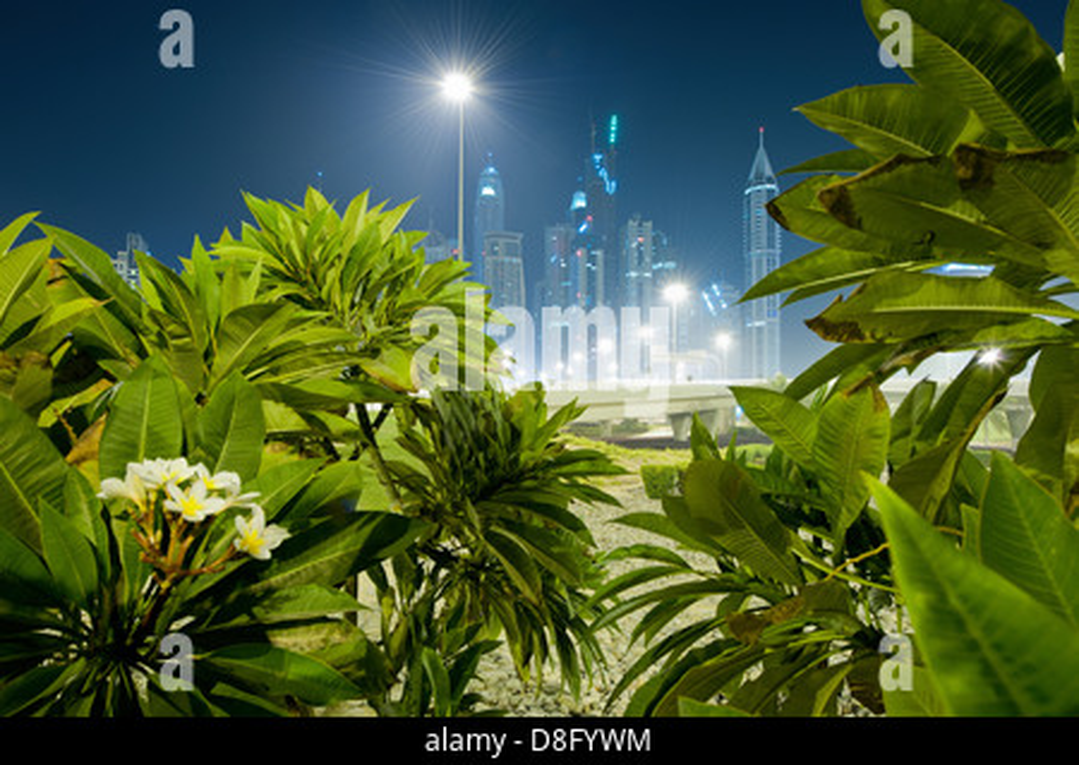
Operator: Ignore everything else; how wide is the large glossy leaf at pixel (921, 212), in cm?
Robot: 10.6
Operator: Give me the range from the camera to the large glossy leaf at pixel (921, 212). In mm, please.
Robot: 692
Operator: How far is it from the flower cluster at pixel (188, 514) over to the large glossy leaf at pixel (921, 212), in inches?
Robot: 34.6
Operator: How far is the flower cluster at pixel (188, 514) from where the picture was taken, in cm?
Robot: 65.6
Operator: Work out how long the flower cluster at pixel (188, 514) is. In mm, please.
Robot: 206
